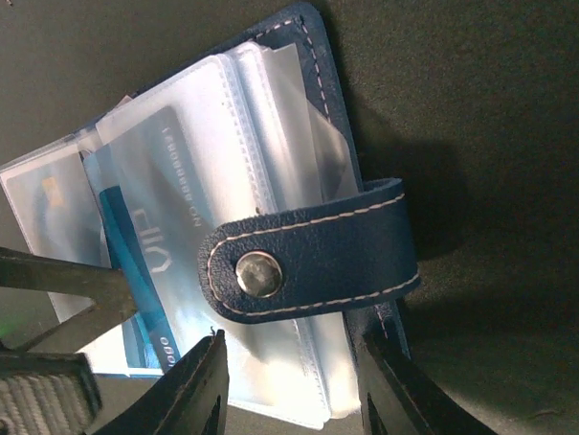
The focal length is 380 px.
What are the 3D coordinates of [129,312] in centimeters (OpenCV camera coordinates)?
(-5.7, 3.4, 13.2)

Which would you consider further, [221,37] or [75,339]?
[75,339]

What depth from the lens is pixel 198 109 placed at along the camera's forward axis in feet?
0.282

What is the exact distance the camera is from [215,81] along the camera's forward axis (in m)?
0.081

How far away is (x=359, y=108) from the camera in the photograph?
0.084 metres

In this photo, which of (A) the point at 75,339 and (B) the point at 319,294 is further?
(A) the point at 75,339

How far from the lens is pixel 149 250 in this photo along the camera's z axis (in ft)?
0.377

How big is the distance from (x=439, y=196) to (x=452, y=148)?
0.010 metres

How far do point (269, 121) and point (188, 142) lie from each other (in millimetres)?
23

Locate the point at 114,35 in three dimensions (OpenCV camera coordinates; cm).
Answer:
(-5.4, -5.6, 11.5)

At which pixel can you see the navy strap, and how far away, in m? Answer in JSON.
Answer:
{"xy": [316, 251], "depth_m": 0.071}

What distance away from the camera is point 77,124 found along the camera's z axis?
0.450 ft

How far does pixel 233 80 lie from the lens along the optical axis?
0.080 meters

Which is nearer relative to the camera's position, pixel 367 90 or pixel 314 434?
pixel 367 90

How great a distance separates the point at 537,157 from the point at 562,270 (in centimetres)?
2.3

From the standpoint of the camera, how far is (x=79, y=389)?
79 mm

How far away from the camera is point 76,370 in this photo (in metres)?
0.079

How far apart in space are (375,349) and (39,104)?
0.153 m
